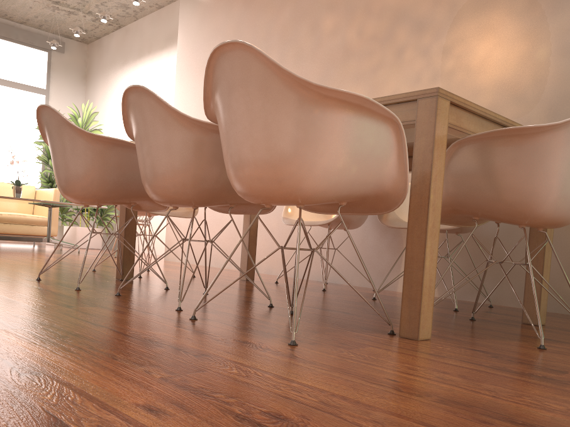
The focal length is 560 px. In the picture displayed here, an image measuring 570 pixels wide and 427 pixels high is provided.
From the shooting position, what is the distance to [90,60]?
948 centimetres

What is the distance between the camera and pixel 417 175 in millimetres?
1832

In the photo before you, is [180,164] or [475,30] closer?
[180,164]

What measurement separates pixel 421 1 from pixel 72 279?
115 inches

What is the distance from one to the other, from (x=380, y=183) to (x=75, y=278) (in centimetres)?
201

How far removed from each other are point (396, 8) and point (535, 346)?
9.77 feet

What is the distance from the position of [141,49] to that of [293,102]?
724 centimetres

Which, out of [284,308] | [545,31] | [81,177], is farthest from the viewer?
[545,31]

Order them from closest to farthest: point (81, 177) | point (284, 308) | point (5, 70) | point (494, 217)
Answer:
point (494, 217) < point (284, 308) < point (81, 177) < point (5, 70)

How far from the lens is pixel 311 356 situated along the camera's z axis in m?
1.39

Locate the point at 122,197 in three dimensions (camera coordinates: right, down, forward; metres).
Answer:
(-0.81, -0.08, 2.75)

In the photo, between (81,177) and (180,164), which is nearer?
(180,164)

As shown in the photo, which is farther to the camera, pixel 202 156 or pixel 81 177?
pixel 81 177

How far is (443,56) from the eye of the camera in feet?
12.5

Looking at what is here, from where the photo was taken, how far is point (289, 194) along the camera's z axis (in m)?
1.70

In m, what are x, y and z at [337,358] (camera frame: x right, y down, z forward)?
(0.13, 0.37, 1.40)

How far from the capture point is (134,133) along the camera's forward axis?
7.72 feet

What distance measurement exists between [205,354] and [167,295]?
4.23 feet

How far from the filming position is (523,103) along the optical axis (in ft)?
11.1

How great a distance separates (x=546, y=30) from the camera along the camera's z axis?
10.9 feet

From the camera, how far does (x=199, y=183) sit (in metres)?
2.21

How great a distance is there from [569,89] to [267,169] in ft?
7.54

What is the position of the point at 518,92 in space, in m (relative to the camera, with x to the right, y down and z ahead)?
(1.39, -0.72, 3.41)
